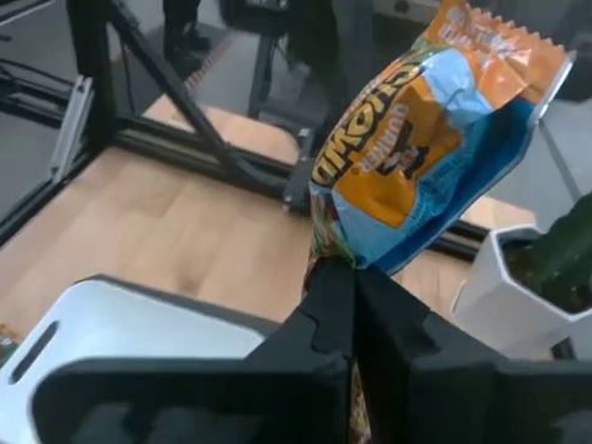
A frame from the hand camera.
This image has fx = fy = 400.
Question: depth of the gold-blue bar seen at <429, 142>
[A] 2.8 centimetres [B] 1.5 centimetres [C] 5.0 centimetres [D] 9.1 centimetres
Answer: D

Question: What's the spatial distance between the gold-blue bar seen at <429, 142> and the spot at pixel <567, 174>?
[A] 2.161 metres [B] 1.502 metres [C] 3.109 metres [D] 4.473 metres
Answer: C

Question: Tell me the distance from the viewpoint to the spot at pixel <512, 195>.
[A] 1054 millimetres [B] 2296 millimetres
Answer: B

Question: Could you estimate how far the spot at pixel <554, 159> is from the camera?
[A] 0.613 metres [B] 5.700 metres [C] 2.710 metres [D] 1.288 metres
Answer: C

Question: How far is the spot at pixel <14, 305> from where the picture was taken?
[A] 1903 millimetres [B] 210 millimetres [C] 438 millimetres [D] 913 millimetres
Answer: C

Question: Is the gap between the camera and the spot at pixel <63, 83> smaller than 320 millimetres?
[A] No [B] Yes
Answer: A

